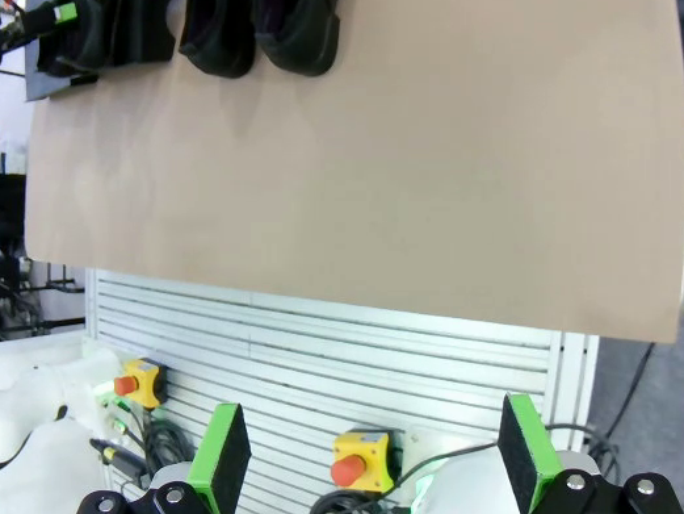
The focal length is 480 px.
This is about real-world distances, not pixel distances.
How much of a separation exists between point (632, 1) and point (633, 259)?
0.262 m

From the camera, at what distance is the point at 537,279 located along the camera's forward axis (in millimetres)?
436

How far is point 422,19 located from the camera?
0.480 metres

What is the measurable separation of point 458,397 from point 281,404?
30.1cm

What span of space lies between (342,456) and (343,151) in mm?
414

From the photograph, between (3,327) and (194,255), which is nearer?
(194,255)

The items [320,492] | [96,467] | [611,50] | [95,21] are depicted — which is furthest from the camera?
[96,467]

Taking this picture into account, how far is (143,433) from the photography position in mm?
904

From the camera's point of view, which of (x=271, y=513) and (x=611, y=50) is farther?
(x=271, y=513)

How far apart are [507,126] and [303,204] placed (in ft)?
0.813

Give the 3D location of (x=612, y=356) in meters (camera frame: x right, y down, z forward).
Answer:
(0.742, 0.271, 1.149)

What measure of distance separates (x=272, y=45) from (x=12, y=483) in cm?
113.4

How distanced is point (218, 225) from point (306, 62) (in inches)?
9.73

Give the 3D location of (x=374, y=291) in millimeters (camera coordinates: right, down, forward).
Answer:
(36, 37, 520)

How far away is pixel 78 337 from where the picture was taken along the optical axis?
1.147 metres

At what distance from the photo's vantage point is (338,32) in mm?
520

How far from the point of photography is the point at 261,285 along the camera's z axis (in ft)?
1.952

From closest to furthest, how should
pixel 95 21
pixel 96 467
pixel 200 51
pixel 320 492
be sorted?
pixel 200 51
pixel 95 21
pixel 320 492
pixel 96 467

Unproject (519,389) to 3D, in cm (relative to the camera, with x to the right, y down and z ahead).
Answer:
(22.8, 17.1, 57.3)

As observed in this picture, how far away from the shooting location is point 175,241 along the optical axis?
0.673m

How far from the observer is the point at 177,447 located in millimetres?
870

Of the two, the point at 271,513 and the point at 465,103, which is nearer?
the point at 465,103

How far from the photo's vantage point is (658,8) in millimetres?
355
